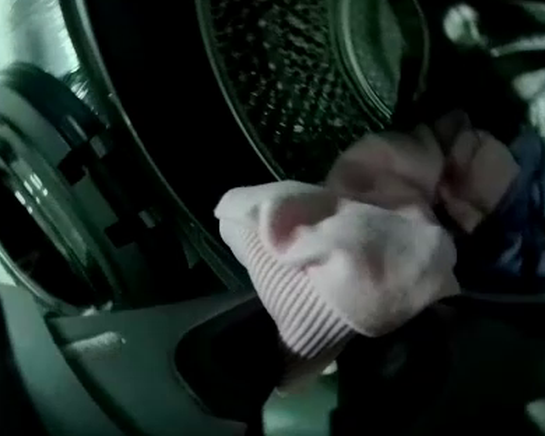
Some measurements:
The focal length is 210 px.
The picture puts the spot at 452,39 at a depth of 0.20 m.
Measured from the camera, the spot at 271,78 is 0.29 m away.
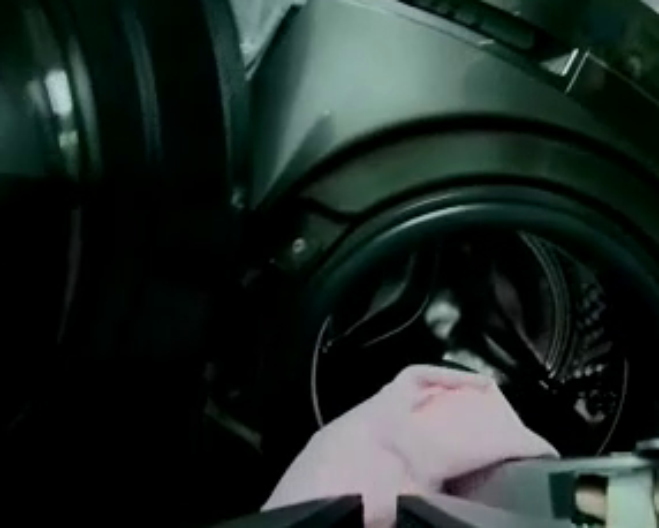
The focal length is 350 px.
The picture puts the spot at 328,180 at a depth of 0.25 m.
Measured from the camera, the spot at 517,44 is 0.22 m away.
